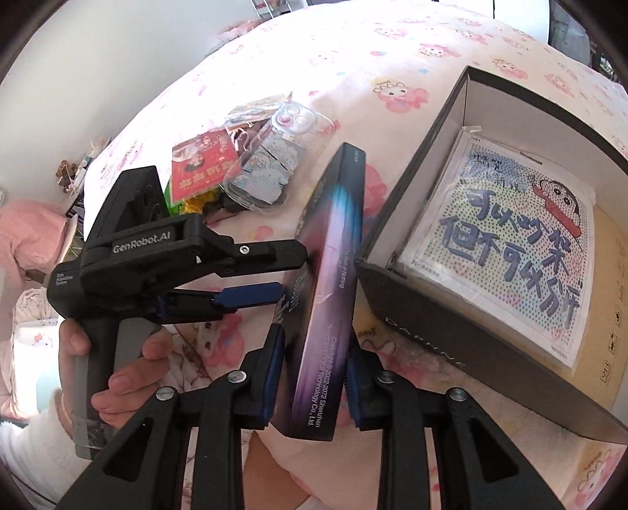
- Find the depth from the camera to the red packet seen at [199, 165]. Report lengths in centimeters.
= 26.1
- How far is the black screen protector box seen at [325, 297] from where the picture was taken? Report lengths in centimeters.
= 12.2
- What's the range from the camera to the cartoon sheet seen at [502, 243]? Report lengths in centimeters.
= 13.8
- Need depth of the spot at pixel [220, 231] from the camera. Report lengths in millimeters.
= 260
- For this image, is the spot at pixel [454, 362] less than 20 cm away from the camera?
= Yes.
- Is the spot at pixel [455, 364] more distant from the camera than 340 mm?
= No.
